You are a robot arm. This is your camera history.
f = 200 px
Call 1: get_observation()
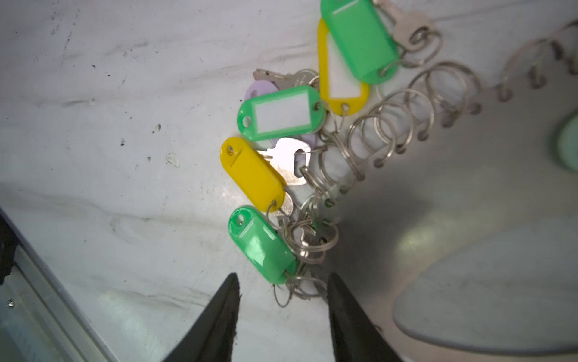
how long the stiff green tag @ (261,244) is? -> 1.9 inches.
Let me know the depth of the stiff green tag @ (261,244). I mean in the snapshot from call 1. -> 4.5 inches.
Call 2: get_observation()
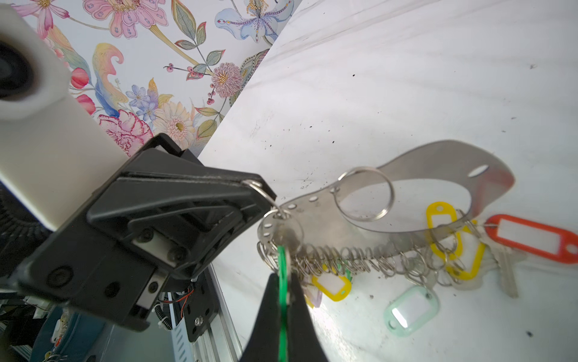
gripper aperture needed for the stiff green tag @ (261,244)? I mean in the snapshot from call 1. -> 0.9 inches.
